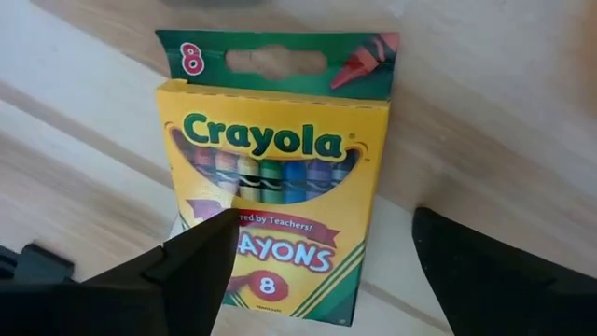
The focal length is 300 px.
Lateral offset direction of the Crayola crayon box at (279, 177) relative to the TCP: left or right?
left

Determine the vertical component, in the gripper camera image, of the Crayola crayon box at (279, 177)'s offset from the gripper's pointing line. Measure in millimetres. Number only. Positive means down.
-23

